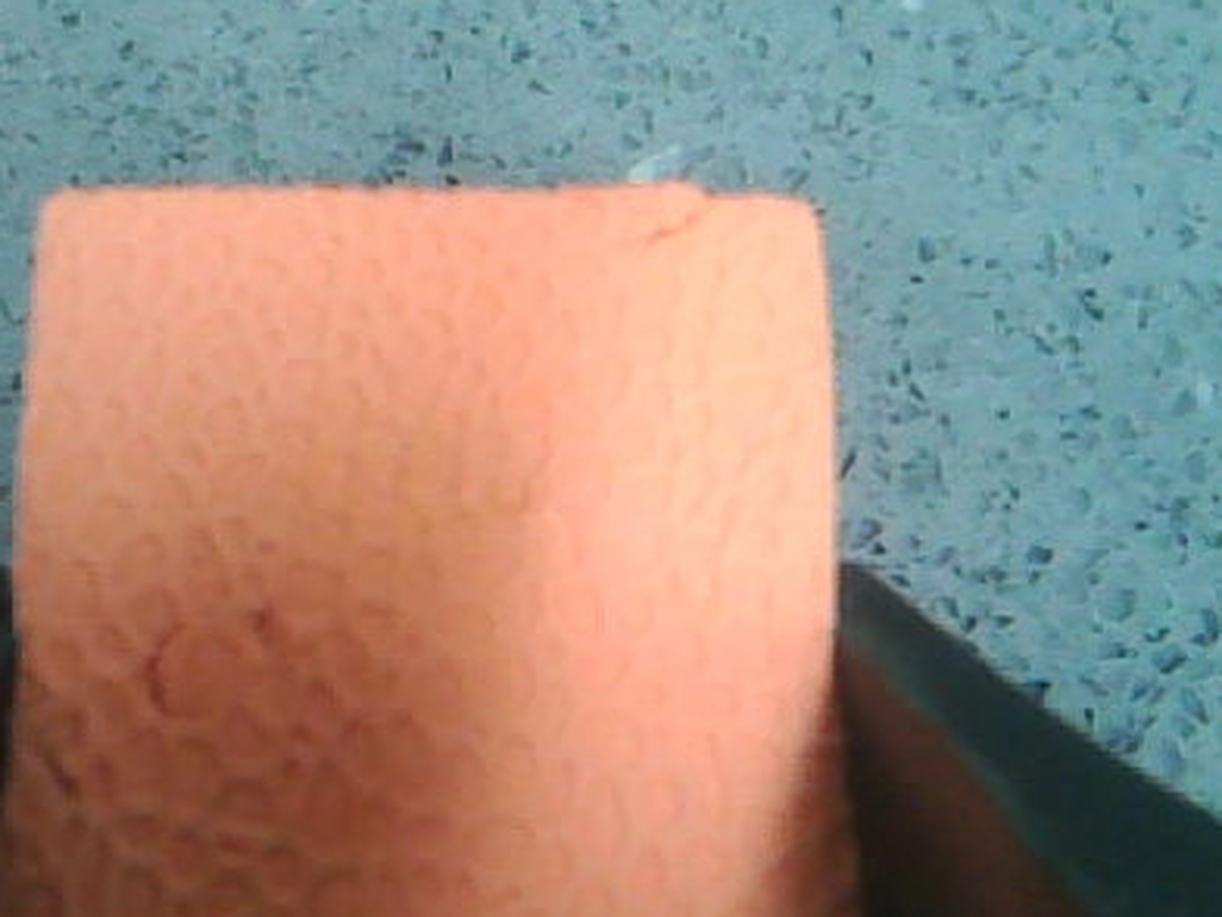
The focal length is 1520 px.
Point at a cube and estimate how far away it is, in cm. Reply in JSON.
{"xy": [428, 606], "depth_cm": 10.3}
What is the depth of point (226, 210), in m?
0.115
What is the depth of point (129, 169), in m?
0.188
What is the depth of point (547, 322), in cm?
11.1
